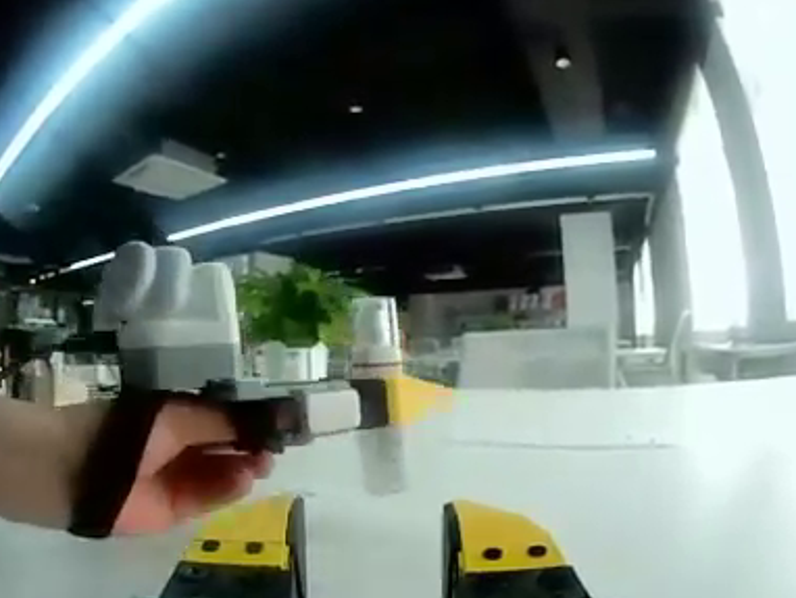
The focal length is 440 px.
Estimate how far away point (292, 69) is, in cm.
275.3
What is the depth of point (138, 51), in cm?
232.3
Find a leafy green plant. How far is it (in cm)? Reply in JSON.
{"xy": [296, 309], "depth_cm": 94.9}
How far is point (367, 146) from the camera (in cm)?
375.1
